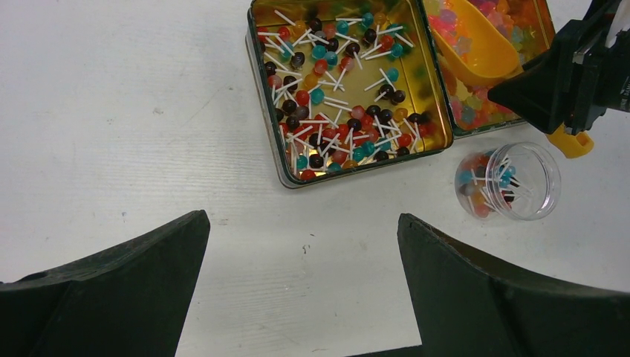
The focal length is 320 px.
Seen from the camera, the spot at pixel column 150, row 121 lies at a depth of 296 mm.
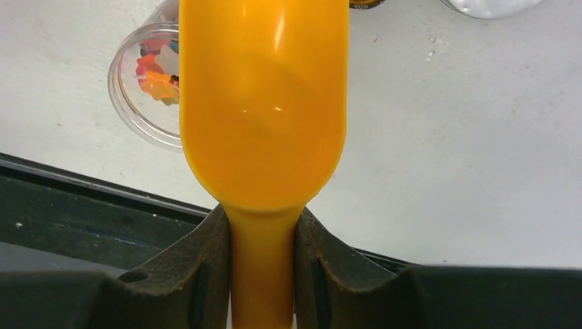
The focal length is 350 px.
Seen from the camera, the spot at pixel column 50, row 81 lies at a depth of 265 mm.
